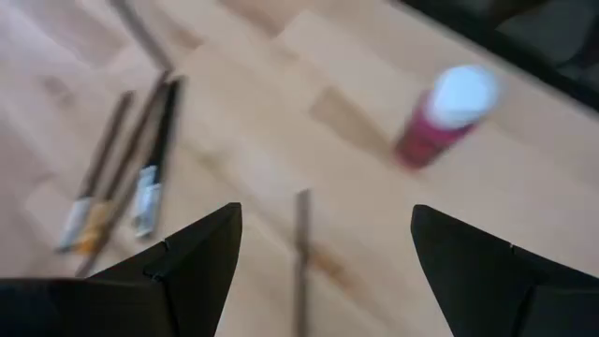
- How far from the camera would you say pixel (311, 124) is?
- 26.3 cm
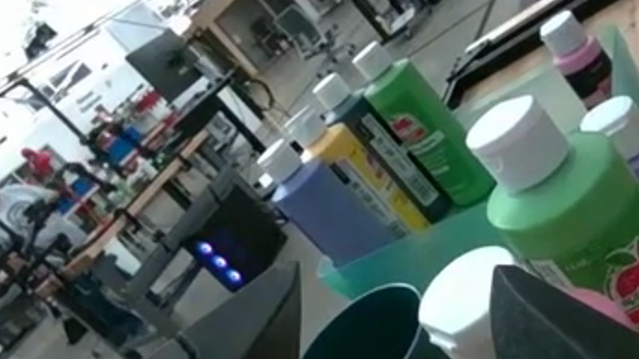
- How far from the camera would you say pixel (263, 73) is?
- 486.4 cm
